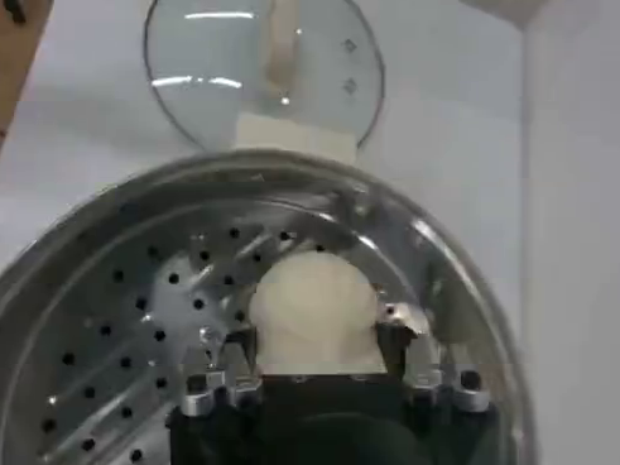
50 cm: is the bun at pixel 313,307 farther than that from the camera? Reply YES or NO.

NO

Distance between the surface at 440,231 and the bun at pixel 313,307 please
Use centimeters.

~9.4 cm

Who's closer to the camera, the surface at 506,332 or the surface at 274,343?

the surface at 274,343

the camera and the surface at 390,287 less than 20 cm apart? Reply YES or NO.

NO

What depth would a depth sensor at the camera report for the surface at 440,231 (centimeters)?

~24.2 cm

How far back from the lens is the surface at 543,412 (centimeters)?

~45.4 cm

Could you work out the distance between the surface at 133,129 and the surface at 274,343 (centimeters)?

~33.4 cm

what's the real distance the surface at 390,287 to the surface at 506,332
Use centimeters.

~8.0 cm

